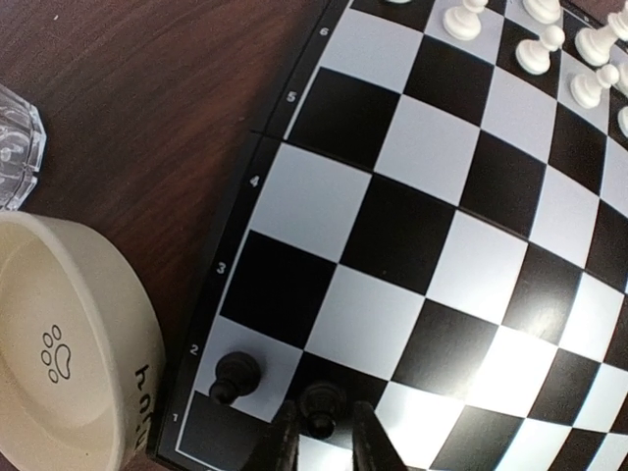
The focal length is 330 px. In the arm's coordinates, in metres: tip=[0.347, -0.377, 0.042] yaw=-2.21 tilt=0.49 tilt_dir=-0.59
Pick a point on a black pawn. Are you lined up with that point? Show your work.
Black pawn: pixel (238, 373)
Going straight down, the gripper lands at: (326, 416)
Gap right in the image ≈ -0.029 m
Gap up in the image ≈ 0.012 m
Image right, in the arm's axes = (cos(yaw), sin(yaw)) = (cos(-2.21), sin(-2.21)) = (-0.597, -0.803)
Image up, in the arm's axes = (-sin(yaw), cos(yaw)) = (0.803, -0.597)
Move = gap right · image right + gap up · image up = -0.029 · (-0.597, -0.803) + 0.012 · (0.803, -0.597) = (0.027, 0.016) m
Target = tip + move = (0.347, -0.377) + (0.027, 0.016) = (0.374, -0.361) m
Length of the move = √(0.027² + 0.016²) = 0.031 m
Lined up (within 0.02 m)? 0.031 ≥ 0.02, so no
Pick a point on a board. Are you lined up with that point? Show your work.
Board: pixel (417, 249)
Going straight down, the gripper lands at: (326, 416)
Gap right in the image ≈ 0.029 m
Gap up in the image ≈ 0.053 m
Image right, in the arm's axes = (cos(yaw), sin(yaw)) = (cos(-2.21), sin(-2.21)) = (-0.597, -0.803)
Image up, in the arm's axes = (-sin(yaw), cos(yaw)) = (0.803, -0.597)
Move = gap right · image right + gap up · image up = 0.029 · (-0.597, -0.803) + 0.053 · (0.803, -0.597) = (0.025, -0.055) m
Target = tip + move = (0.347, -0.377) + (0.025, -0.055) = (0.372, -0.432) m
Length of the move = √(0.025² + (-0.055)²) = 0.060 m
Lined up (within 0.02 m)? 0.060 ≥ 0.02, so no
